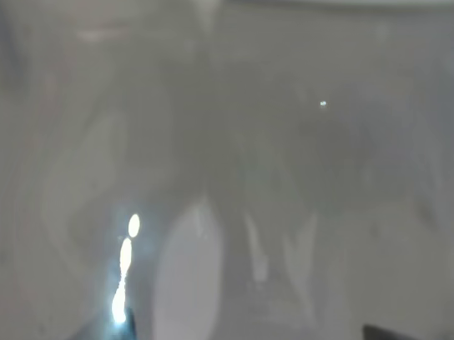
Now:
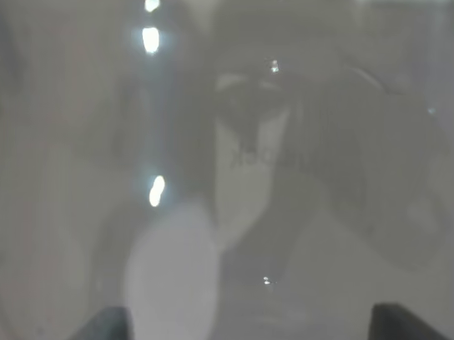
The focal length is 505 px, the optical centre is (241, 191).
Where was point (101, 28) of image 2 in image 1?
out of view
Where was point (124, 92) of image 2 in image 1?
out of view
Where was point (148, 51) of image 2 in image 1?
out of view
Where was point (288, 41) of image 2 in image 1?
out of view
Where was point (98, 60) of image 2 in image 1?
out of view
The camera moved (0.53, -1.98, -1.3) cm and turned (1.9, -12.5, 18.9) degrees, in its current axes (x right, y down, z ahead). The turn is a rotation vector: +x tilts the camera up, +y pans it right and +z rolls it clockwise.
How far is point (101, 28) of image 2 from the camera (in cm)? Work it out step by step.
In image 1: out of view, so can't triangulate
Estimated depth: about 23.7 cm
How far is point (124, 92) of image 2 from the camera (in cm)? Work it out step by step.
In image 1: out of view, so can't triangulate
Estimated depth: about 23.9 cm
